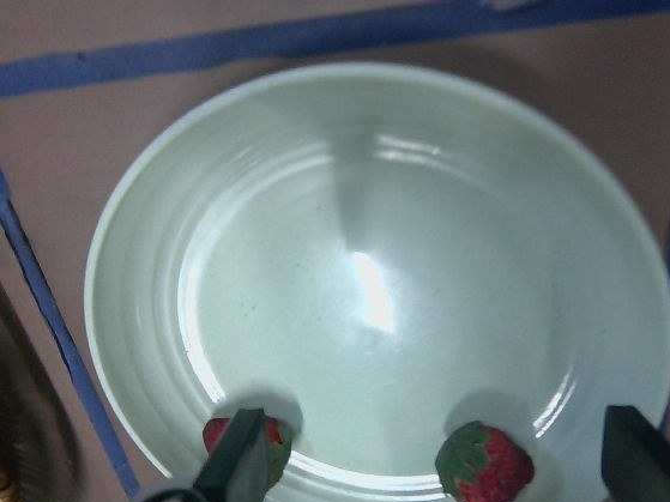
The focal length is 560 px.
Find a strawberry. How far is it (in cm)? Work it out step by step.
Position in the image: (483, 467)
Edges: (447, 439), (515, 498)
Size in pixels = √((515 - 447)² + (498 - 439)²) = 90 px
True size ≈ 3.2 cm
Depth = focal length · true size / size in pixels = 560 · 3.2 / 90 = 19.9 cm
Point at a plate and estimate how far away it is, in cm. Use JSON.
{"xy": [376, 254], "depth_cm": 18.7}
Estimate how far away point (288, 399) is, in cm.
22.3
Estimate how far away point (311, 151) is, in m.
0.168
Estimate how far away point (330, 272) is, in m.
0.193
